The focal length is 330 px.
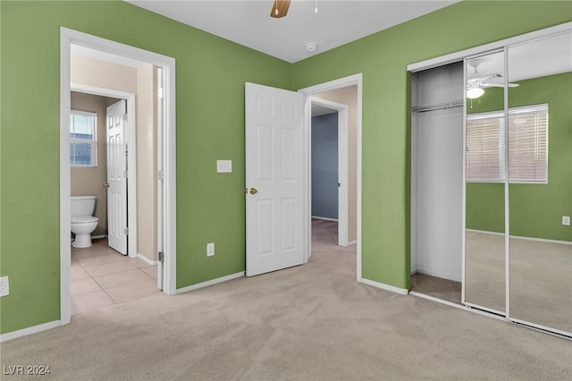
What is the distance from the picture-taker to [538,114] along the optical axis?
7.38ft

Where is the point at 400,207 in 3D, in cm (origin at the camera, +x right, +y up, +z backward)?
(105, -15, -298)

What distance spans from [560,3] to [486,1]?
463 millimetres

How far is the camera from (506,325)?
2.34 meters

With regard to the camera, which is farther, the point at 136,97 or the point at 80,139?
the point at 80,139

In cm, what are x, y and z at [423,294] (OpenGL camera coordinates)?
(122, -93, -291)

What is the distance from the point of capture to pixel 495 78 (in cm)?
244

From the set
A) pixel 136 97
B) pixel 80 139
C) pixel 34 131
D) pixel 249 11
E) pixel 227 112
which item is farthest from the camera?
pixel 80 139

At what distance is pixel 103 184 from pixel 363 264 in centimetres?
446

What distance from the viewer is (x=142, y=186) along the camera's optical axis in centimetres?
408

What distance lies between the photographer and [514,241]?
2367mm

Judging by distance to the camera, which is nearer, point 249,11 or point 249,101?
point 249,11

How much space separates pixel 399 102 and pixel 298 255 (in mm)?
2015

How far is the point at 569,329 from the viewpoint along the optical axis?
2.17 metres

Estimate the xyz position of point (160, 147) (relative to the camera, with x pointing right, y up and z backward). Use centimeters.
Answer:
(-113, 39, -294)

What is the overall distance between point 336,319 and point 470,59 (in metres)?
2.27

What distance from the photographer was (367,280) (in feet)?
10.6

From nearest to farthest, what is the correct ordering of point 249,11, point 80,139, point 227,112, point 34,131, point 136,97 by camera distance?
point 34,131
point 249,11
point 227,112
point 136,97
point 80,139

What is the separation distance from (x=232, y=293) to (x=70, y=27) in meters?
2.43

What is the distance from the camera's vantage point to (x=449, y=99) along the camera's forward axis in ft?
10.6

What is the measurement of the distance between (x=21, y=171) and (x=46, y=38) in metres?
0.92

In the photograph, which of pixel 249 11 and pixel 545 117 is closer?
pixel 545 117

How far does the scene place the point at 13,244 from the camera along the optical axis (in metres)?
2.13
